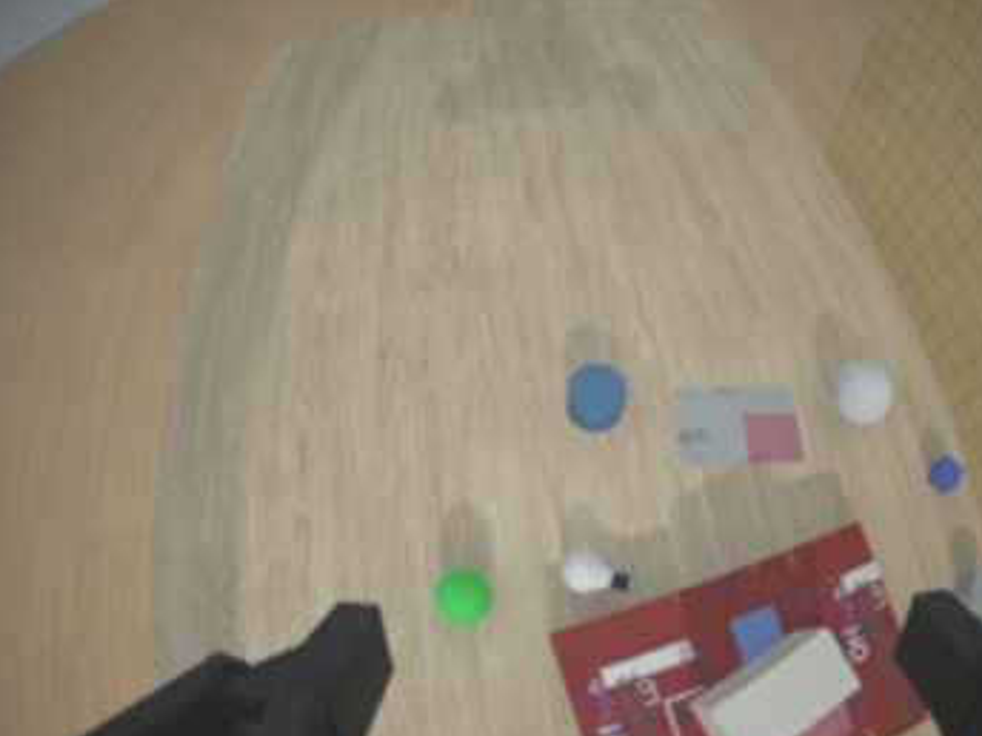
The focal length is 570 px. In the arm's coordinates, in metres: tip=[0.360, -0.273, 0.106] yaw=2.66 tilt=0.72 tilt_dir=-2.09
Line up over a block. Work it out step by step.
Block: pixel (775, 697)
Spot straight below the gripper: (593, 652)
Offset right in the picture: about 0.083 m
Offset up in the picture: about -0.024 m
Picture right, in the arm's axes = (cos(yaw), sin(yaw)) = (cos(2.66), sin(2.66)) = (-0.886, 0.463)
Picture up, in the arm's axes = (-sin(yaw), cos(yaw)) = (-0.463, -0.886)
Move = offset right * picture right + offset up * picture up = 0.083 * (-0.886, 0.463) + (-0.024) * (-0.463, -0.886) = (-0.062, 0.060) m
New position = tip + move = (0.360, -0.273) + (-0.062, 0.060) = (0.298, -0.213) m
Distance to move = sqrt((-0.062)^2 + 0.060^2) = 0.086 m
Already lined up (within 0.02 m)? 0.086 >= 0.02, so no
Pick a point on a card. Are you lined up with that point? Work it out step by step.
Card: pixel (737, 426)
Spot straight below the gripper: (593, 652)
Offset right in the picture: about 0.096 m
Offset up in the picture: about 0.142 m
Picture right, in the arm's axes = (cos(yaw), sin(yaw)) = (cos(2.66), sin(2.66)) = (-0.886, 0.463)
Picture up, in the arm's axes = (-sin(yaw), cos(yaw)) = (-0.463, -0.886)
Move = offset right * picture right + offset up * picture up = 0.096 * (-0.886, 0.463) + 0.142 * (-0.463, -0.886) = (-0.151, -0.081) m
New position = tip + move = (0.360, -0.273) + (-0.151, -0.081) = (0.209, -0.354) m
Distance to move = sqrt((-0.151)^2 + (-0.081)^2) = 0.171 m
Lined up (within 0.02 m)? 0.171 >= 0.02, so no
